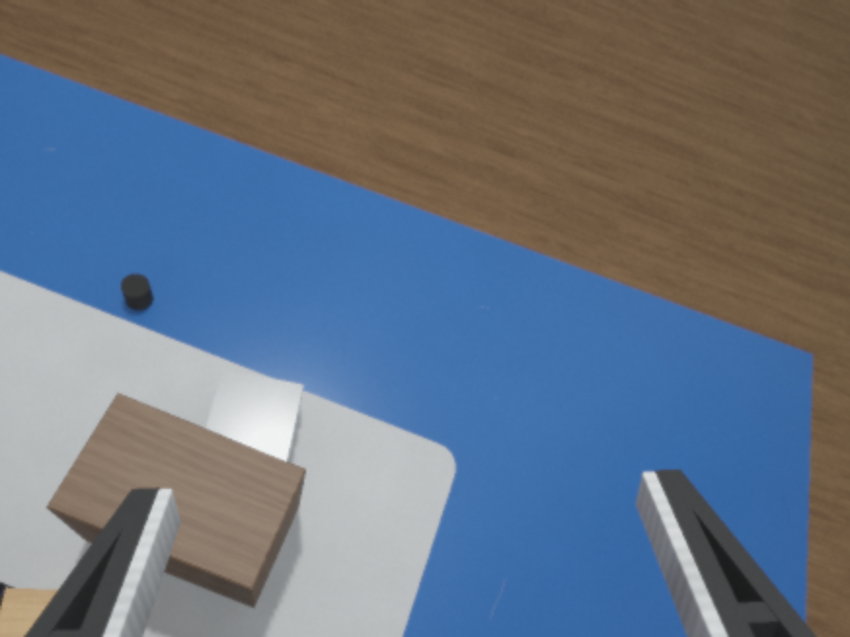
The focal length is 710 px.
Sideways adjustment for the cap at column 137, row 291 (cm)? 15.2 centimetres to the left to line up with the cap at column 137, row 291.
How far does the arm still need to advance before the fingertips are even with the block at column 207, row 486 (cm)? Around 15.1 centimetres to go.
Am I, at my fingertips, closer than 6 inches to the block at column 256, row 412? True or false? False
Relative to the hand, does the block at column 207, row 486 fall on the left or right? I'd say left.
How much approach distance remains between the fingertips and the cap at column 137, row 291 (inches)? Estimated 11.2 inches.
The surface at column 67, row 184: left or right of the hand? Should be left.
